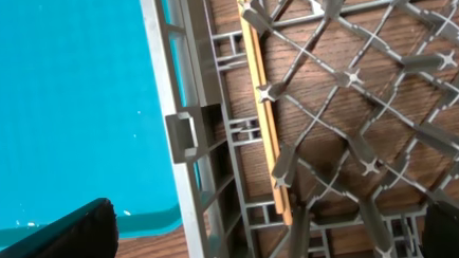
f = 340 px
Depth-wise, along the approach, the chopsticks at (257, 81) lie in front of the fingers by 186 mm.
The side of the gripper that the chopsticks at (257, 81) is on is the left.
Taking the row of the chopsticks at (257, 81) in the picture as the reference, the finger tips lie below it.
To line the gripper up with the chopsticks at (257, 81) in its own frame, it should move 10 mm left and 37 mm down.
